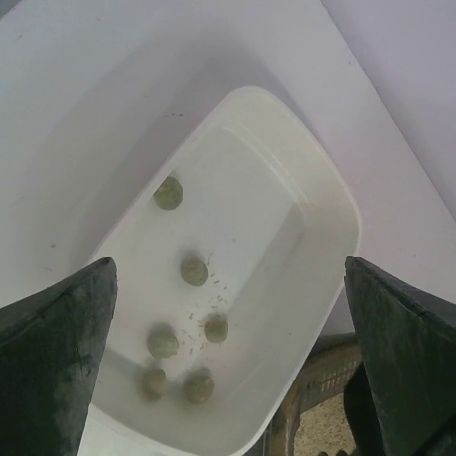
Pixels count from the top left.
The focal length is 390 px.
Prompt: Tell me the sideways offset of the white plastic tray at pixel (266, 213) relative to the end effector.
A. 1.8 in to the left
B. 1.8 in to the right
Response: B

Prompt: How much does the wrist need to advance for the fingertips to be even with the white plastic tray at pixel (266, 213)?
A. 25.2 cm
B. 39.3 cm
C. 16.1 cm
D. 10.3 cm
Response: A

